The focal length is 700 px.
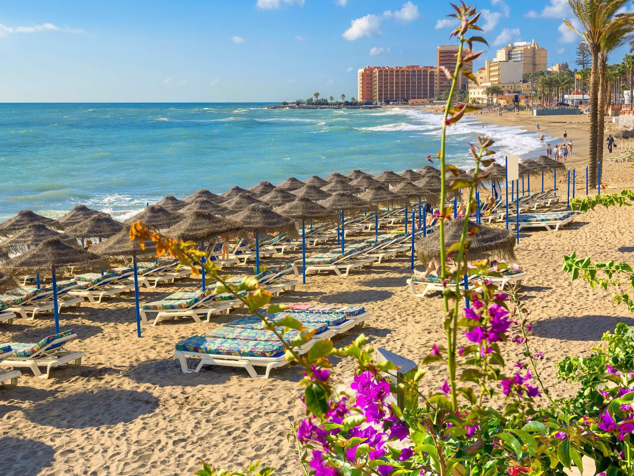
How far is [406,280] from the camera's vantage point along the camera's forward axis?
15426mm

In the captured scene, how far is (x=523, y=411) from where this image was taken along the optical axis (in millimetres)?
2353

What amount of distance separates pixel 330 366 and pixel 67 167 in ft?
187

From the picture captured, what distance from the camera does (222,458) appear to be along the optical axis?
23.4 feet

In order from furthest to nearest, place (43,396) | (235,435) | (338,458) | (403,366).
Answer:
(43,396)
(235,435)
(403,366)
(338,458)

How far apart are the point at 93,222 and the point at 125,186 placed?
28.5 m

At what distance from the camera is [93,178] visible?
1887 inches

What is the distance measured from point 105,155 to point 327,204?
177 ft

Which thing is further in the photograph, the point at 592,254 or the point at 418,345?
the point at 592,254

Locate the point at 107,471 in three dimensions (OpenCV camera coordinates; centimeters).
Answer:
(-212, 236, 692)

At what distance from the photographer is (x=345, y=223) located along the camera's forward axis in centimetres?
2304

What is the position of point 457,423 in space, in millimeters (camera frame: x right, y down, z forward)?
(380, 506, 1960)

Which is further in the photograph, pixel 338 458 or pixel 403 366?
pixel 403 366

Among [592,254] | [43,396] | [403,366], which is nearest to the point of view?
[403,366]

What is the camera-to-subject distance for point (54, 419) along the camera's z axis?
830 centimetres

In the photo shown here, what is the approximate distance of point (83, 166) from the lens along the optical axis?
184 feet

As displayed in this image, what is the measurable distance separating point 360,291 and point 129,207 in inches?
858

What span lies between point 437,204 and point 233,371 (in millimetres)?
12862

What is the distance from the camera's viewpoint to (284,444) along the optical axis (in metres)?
7.42

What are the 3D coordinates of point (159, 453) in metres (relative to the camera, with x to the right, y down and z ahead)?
(-1.68, 2.29, 7.33)

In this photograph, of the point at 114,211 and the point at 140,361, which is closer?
the point at 140,361

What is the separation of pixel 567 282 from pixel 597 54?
1792cm

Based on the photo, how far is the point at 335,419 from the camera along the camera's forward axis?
79.1 inches
